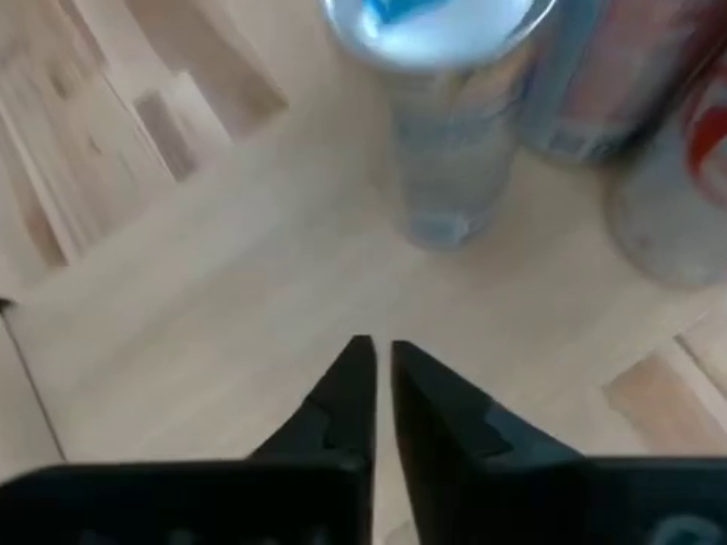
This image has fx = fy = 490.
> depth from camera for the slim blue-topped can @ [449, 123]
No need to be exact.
5 in.
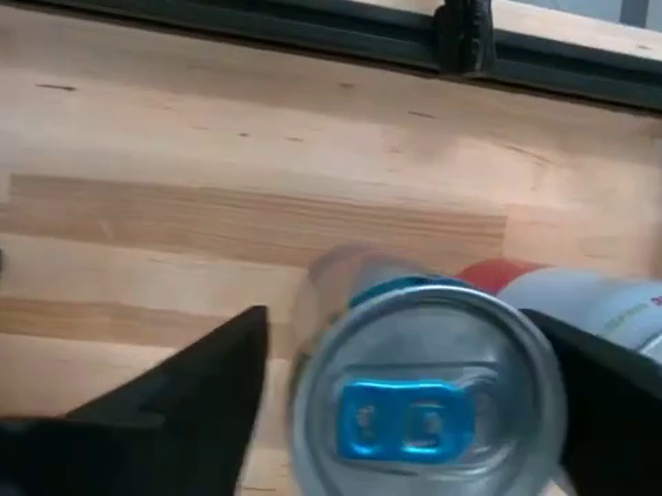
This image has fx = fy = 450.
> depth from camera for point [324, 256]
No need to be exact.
8 in.
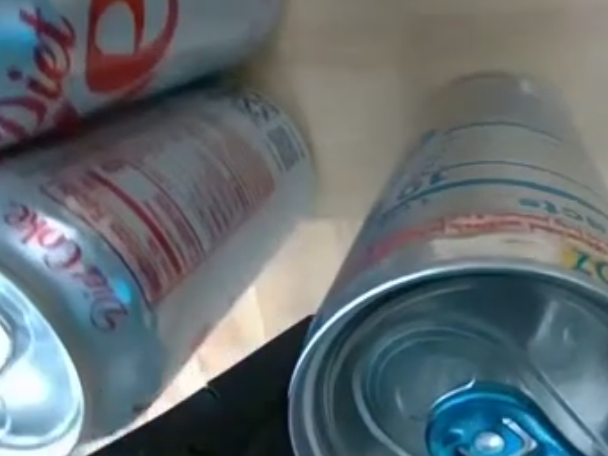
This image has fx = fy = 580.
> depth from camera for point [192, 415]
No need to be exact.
3 in.
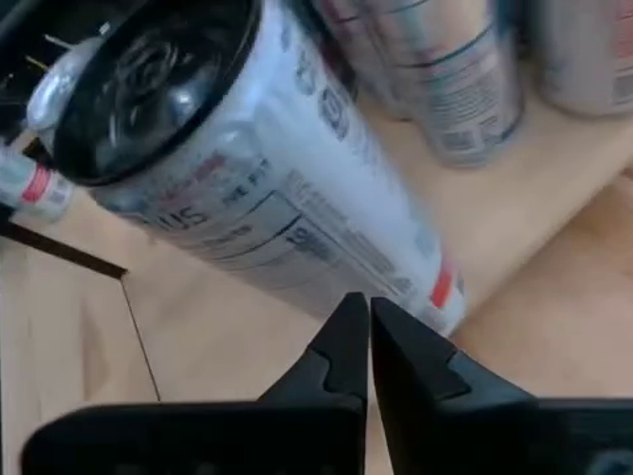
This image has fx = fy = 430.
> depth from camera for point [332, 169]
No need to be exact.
4 in.
